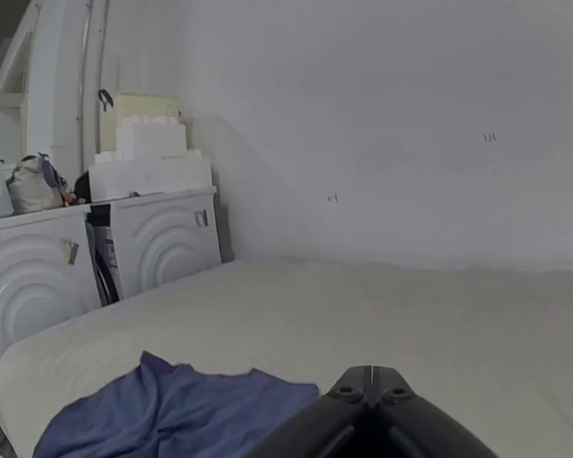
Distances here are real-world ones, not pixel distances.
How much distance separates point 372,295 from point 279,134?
0.90 m

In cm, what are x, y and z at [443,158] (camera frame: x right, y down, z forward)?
(54.6, -25.4, 111.9)

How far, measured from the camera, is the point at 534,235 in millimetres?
961

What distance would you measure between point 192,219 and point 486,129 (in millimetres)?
1265

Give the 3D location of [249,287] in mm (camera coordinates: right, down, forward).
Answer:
(-126, 191, 1154)

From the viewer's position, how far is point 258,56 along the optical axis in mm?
1542

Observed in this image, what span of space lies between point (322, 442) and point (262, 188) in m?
1.59

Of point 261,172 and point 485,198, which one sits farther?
point 261,172

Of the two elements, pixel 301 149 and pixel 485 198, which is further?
pixel 301 149

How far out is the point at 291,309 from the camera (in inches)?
36.11

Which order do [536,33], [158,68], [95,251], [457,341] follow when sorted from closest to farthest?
1. [457,341]
2. [536,33]
3. [95,251]
4. [158,68]

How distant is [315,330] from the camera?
77.0 cm

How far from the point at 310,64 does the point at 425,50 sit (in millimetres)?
501

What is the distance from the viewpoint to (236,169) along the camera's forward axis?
1716mm

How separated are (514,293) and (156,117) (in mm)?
1633

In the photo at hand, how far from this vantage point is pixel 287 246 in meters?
1.60

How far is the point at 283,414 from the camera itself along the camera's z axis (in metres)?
0.48

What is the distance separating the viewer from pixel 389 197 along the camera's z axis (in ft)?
4.15

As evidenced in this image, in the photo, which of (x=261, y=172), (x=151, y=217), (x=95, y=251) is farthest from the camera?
(x=261, y=172)

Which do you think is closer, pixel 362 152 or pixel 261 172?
pixel 362 152

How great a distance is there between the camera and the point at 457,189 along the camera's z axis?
110.5 centimetres

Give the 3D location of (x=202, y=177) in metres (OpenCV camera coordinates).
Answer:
(-0.415, -0.242, 1.664)

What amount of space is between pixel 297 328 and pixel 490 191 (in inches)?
31.46
